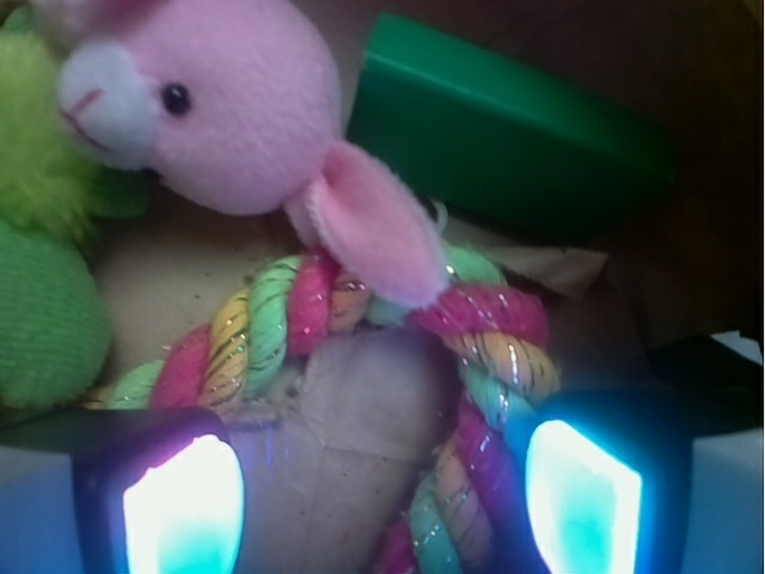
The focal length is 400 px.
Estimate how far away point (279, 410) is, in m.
0.076
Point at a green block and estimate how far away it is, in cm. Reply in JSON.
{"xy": [487, 136], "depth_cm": 6.8}
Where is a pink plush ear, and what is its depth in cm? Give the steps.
Location: (367, 218)
Opposite edges: (343, 264), (412, 194)
Span in the image = √((412 - 343)² + (264 - 194)²) = 98 px
True span ≈ 1.5 cm
Depth = focal length × true span / span in the image = 400 × 1.5 / 98 = 6.1 cm
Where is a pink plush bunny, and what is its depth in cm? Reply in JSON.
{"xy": [213, 95], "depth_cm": 5.0}
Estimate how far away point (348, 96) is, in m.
0.087
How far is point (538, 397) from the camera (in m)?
0.065
